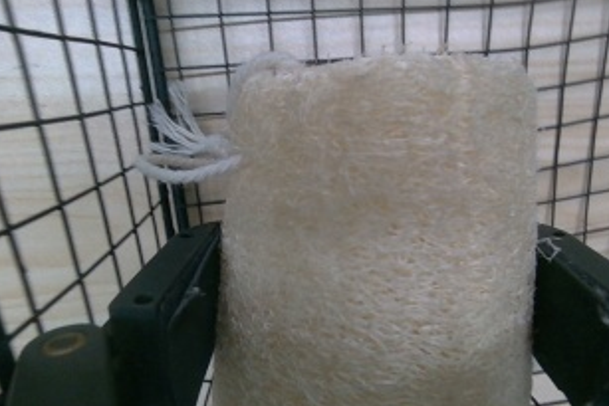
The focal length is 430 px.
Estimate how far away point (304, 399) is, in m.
0.07
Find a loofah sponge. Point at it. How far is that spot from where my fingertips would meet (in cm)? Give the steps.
Where the fingertips would meet: pixel (362, 250), depth: about 11.4 cm
Loofah sponge: pixel (379, 260), depth: about 6.9 cm
Ahead = object depth - fingertip depth = 6.9 - 11.4 = -4.5 cm
Right of the fingertips: about -0.1 cm
Down from the fingertips: about -0.1 cm
Distance = sqrt(ahead^2 + right^2 + down^2) = sqrt((-4.5)^2 + (-0.1)^2 + (-0.1)^2) = 4.5 cm
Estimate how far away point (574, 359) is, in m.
0.07
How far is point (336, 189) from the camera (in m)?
0.07
